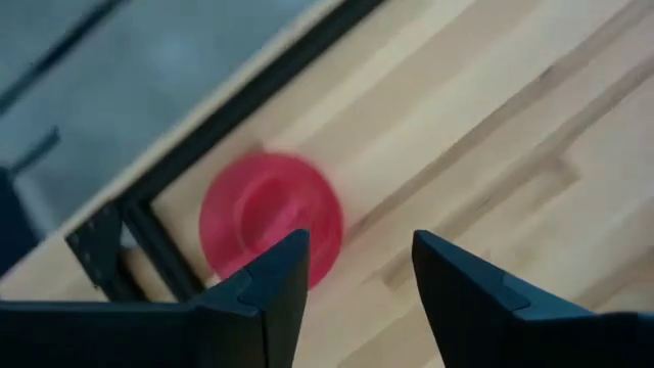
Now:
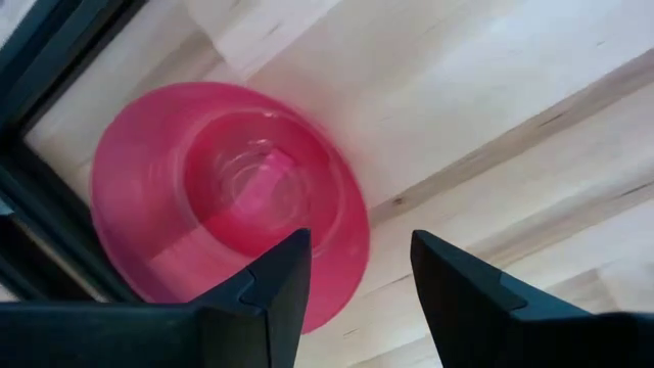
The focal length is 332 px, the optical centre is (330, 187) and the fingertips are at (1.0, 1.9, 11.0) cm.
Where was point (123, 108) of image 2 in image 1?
[213, 180]
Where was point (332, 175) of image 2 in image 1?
[326, 208]
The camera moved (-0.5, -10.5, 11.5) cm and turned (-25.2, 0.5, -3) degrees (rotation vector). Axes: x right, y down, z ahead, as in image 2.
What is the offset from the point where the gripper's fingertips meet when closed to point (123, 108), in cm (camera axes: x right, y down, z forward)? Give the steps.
Match in image 1: (213, 180)
Lens distortion: small
Without the rotation = (213, 180) rotated by (25.2, -0.5, 3) degrees = (200, 14)
Disparity in y = 14 - 108 = -94 px
Pixels from centre = 14 - 187 = -173 px
Depth = (focal length * move down - pixels from centre * move ahead) / disparity = (332 * (-10.5) - (-173) * 11.5) / (-94) = (-3486 - (-1989.5)) / (-94) = -1496.5 / (-94) = 15.9 cm
Right of the camera = (x - centre x) * depth / focal length = (123 - 330) * 15.9 / 332 = -9.9 cm
Down from the camera = (y - centre y) * depth / focal length = (108 - 187) * 15.9 / 332 = -3.8 cm
Offset = (right, down, depth) - fingertips = (-9.9, -3.8, 15.9) - (1.0, 1.9, 11.0) = (-10.9, -5.7, 4.9) cm
Is that point where the fingertips would close? no
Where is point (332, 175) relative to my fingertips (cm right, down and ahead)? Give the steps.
Match in image 1: (326, 208)
Lens distortion: small
Without the rotation = (326, 208) rotated by (25.2, -0.5, 3) degrees = (326, 55)
Disparity in y = 55 - 175 = -120 px
Pixels from centre = 55 - 187 = -132 px
Depth = (focal length * move down - pixels from centre * move ahead) / disparity = (332 * (-10.5) - (-132) * 11.5) / (-120) = (-3486 - (-1518)) / (-120) = -1968 / (-120) = 16.4 cm
Right of the camera = (x - centre x) * depth / focal length = (332 - 330) * 16.4 / 332 = 0.1 cm
Down from the camera = (y - centre y) * depth / focal length = (175 - 187) * 16.4 / 332 = -0.6 cm
Offset = (right, down, depth) - fingertips = (0.1, -0.6, 16.4) - (1.0, 1.9, 11.0) = (-0.9, -2.5, 5.4) cm
Is that point where the fingertips would close? no
